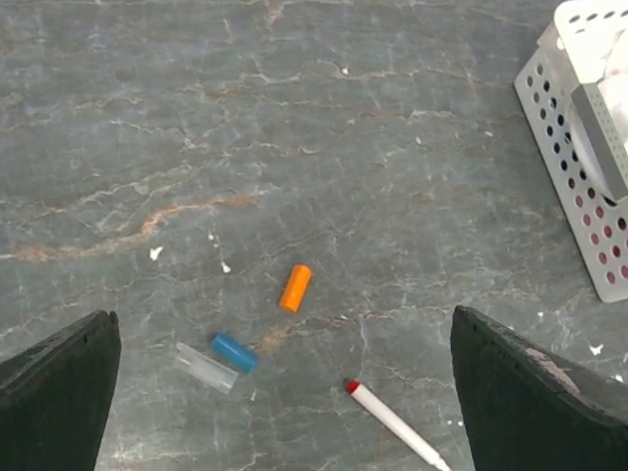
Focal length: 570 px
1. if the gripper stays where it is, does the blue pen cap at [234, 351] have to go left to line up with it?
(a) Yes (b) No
b
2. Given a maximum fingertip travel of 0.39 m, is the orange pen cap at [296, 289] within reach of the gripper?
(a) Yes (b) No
a
